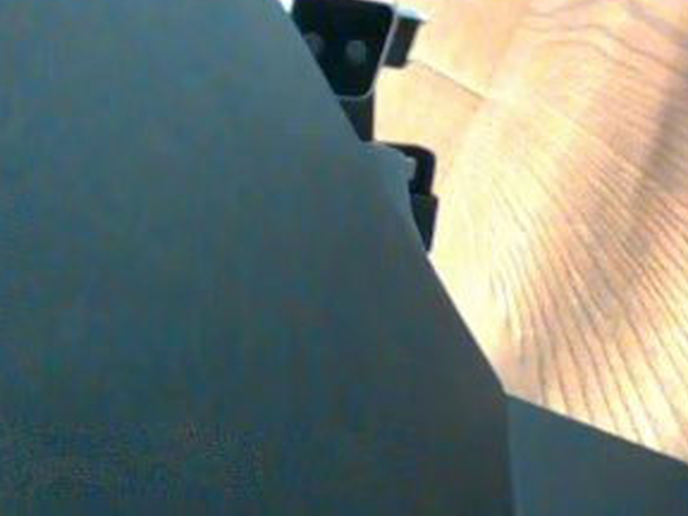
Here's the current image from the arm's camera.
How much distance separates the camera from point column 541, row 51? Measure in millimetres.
757 millimetres
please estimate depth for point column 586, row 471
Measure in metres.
0.25 metres
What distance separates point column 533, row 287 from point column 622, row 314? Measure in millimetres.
138 millimetres
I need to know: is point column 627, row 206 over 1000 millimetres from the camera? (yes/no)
no
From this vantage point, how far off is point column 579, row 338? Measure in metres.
0.41 metres
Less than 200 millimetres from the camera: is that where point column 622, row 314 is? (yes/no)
no
